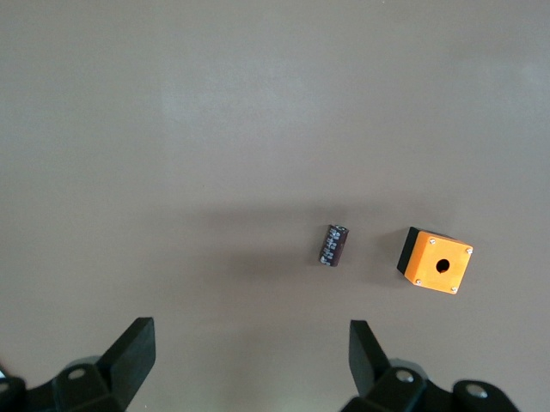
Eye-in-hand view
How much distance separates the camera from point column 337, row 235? Roughly 51.0cm.
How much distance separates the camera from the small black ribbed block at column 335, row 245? Roughly 51.1cm.
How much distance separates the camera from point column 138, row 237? Roughly 52.3cm.
